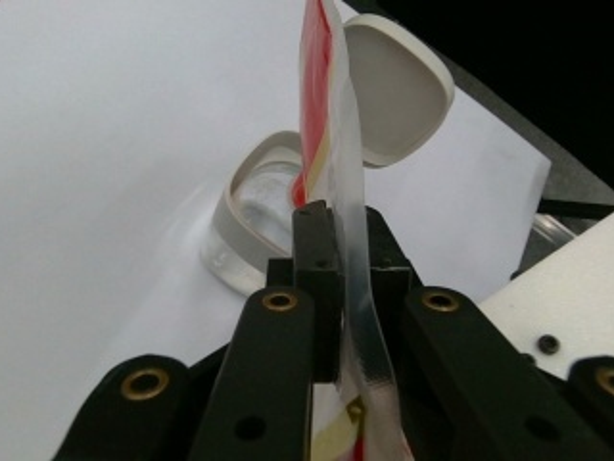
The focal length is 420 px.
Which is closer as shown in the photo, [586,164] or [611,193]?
[586,164]

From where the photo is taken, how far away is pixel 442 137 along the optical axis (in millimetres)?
435

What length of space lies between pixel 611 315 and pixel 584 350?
11 mm

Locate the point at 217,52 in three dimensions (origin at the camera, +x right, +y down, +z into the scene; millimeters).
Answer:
(-82, -163, 378)

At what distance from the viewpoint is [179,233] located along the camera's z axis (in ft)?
1.01

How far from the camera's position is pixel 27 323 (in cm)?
25.3

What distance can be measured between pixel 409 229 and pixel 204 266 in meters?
0.19

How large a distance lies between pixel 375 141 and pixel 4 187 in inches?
9.81

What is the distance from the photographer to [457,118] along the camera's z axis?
45.3 centimetres

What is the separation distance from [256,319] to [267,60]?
0.37 metres

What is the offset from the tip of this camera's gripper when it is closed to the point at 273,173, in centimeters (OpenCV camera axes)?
(-2.8, -4.0, 16.6)

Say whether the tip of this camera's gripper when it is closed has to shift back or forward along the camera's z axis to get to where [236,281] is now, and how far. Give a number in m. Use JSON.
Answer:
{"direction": "forward", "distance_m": 0.187}

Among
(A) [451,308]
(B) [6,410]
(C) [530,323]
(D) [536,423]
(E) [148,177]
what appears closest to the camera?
(D) [536,423]

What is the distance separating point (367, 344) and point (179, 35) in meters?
0.37

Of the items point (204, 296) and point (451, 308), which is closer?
point (451, 308)

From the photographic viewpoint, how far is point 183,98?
1.143 ft

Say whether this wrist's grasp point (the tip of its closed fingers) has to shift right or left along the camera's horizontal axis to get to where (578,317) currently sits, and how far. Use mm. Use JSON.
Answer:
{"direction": "right", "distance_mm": 61}

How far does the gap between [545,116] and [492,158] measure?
0.84 metres

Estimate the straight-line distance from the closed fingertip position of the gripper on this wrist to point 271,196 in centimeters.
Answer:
21.3

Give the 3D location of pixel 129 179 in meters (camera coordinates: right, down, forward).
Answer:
(-0.134, -0.038, 0.308)

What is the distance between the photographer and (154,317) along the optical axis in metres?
0.28

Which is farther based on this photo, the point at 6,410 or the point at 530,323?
the point at 6,410

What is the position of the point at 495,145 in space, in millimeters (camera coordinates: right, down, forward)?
(205, -93, 459)

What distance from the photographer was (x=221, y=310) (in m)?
0.30

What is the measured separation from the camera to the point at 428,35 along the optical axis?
1.11 meters

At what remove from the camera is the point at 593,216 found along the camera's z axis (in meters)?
1.22

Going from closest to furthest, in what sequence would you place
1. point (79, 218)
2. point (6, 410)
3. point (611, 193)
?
point (6, 410) < point (79, 218) < point (611, 193)
